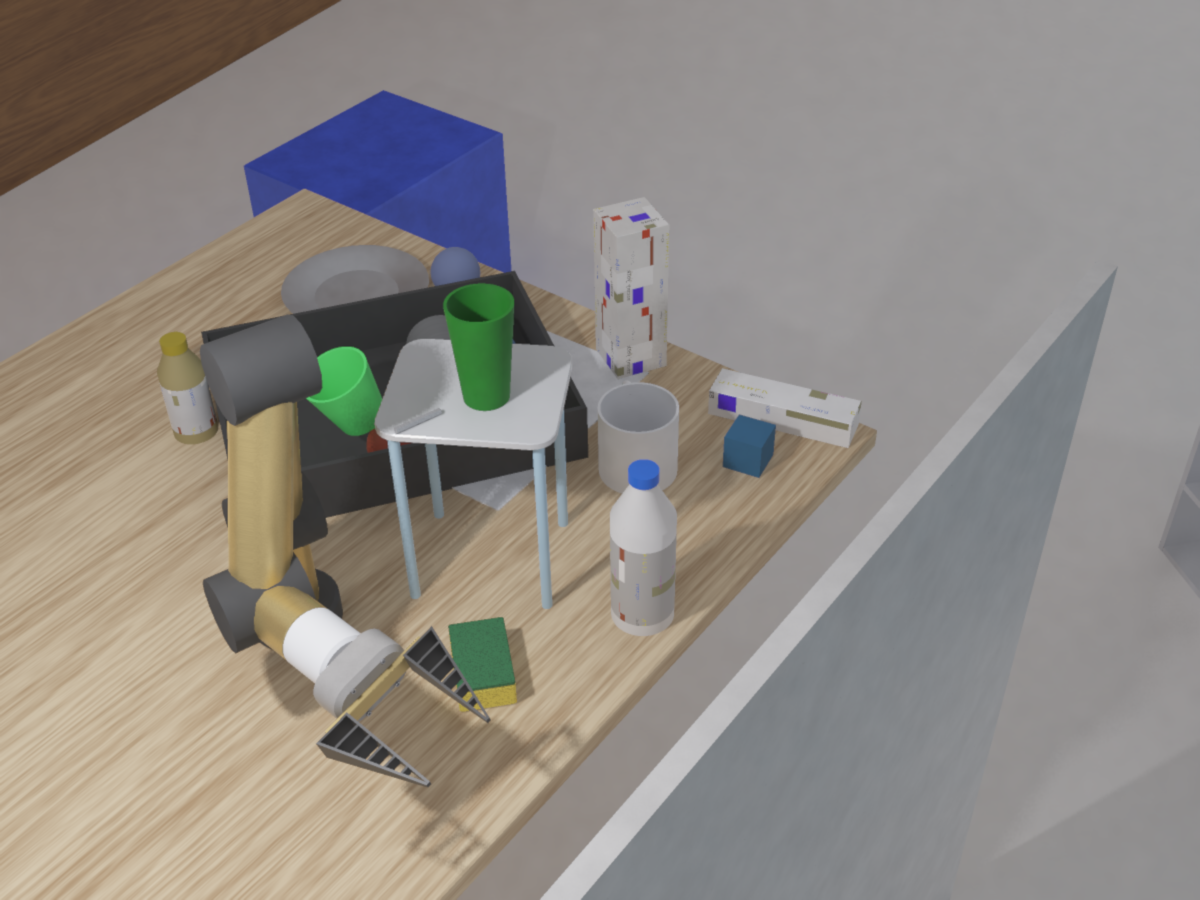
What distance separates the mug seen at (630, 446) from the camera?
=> 1.56 m
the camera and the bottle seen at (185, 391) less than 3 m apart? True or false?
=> true
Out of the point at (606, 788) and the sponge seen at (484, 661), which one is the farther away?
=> the point at (606, 788)
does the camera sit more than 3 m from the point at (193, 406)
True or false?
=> false
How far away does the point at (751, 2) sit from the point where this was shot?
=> 4.63 m
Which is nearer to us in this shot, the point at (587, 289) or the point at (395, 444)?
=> the point at (395, 444)
